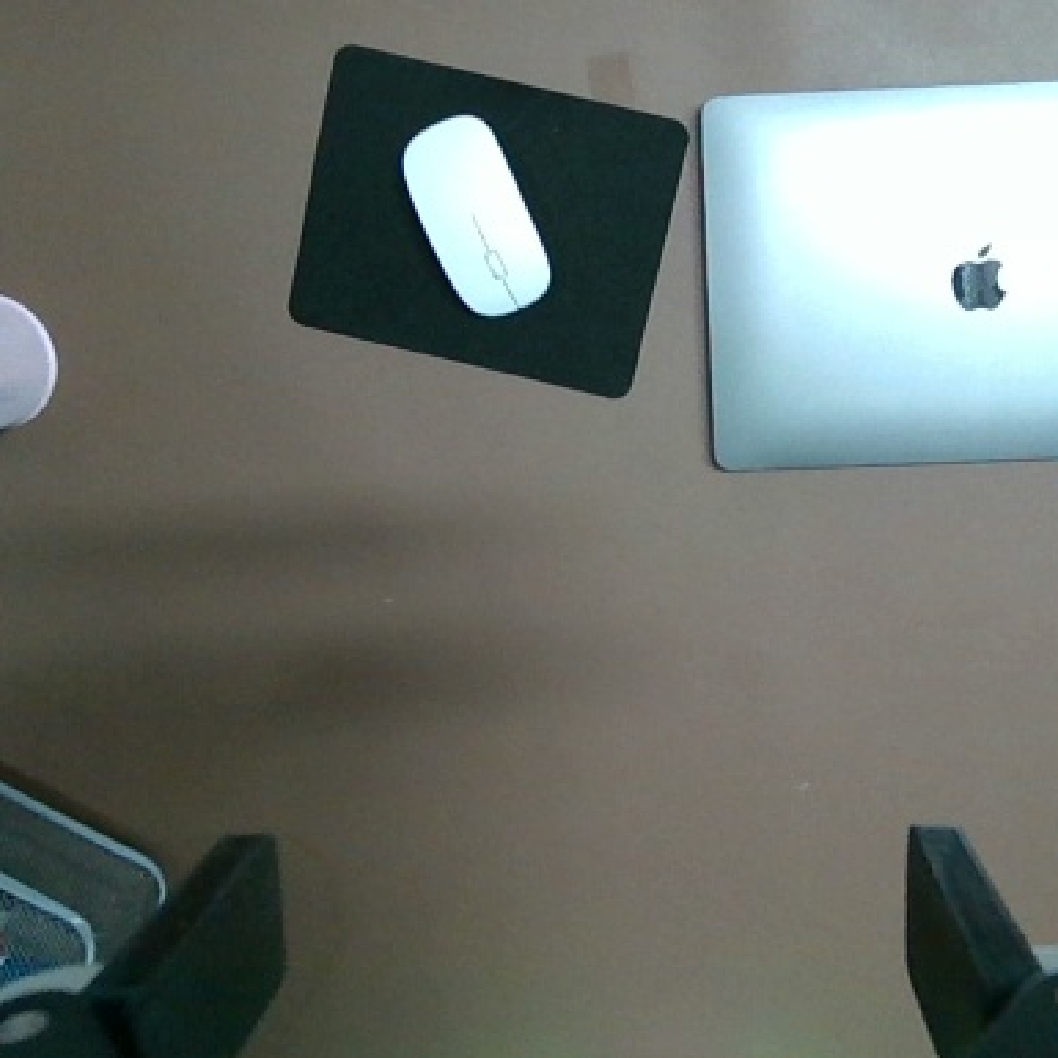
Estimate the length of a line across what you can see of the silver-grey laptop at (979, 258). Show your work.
True size: about 21.0 cm
Endpoints: (972, 87), (988, 461)
Size in the image = sqrt((988 - 972)^2 + (461 - 87)^2) = 374 px
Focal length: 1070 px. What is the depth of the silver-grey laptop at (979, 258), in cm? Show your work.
Depth = focal length * true size / size in the image = 1070 * 21.0 / 374 = 60.1 cm
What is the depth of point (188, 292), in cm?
62.5
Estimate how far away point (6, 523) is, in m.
0.649
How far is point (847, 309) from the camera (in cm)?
60.6
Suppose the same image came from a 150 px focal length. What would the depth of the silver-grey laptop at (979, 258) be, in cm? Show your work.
Depth = focal length * true size / size in the image = 150 * 21.0 / 374 = 8.4 cm
